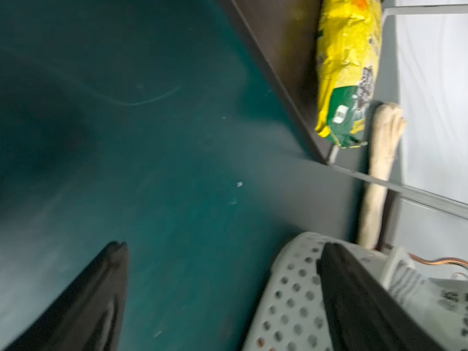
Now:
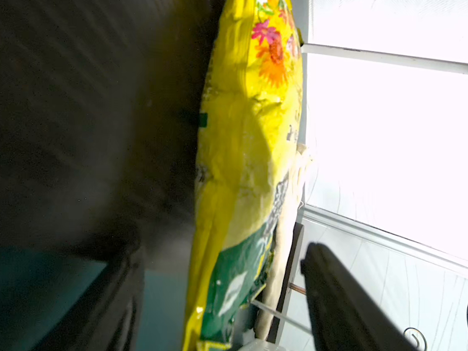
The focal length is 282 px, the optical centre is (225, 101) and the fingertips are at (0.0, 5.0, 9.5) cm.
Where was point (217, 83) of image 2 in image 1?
[328, 13]
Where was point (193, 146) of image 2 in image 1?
[314, 50]
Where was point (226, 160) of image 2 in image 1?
[337, 46]
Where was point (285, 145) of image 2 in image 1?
[367, 45]
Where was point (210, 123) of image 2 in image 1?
[324, 33]
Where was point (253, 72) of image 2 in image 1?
[348, 3]
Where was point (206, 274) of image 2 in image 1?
[327, 97]
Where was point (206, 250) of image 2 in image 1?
[326, 88]
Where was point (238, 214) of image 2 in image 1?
[341, 73]
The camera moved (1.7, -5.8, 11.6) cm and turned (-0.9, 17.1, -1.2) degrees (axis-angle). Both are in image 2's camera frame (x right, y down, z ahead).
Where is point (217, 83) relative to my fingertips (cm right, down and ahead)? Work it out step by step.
Match in image 1: (328, 13)
Lens distortion: small, but non-square pixels can throw off triangulation
Estimated depth ≈ 10.1 cm
Right of the camera = (x - centre x) * depth / focal length = (217 - 225) * 10.1 / 282 = -0.3 cm
Down from the camera = (y - centre y) * depth / focal length = (83 - 101) * 10.1 / 282 = -0.6 cm
From the fingertips = (right, down, depth) - fingertips = (-0.3, -0.6, 10.1) - (0.0, 5.0, 9.5) = (-0.3, -5.6, 0.6) cm
Between the fingers? no
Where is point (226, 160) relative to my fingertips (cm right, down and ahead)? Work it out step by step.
Match in image 1: (337, 46)
Lens distortion: small, but non-square pixels can throw off triangulation
Estimated depth ≈ 9.6 cm
Right of the camera = (x - centre x) * depth / focal length = (226 - 225) * 9.6 / 282 = 0.0 cm
Down from the camera = (y - centre y) * depth / focal length = (160 - 101) * 9.6 / 282 = 2.0 cm
From the fingertips = (right, down, depth) - fingertips = (0.0, 2.0, 9.6) - (0.0, 5.0, 9.5) = (0.0, -3.0, 0.1) cm
Between the fingers? no
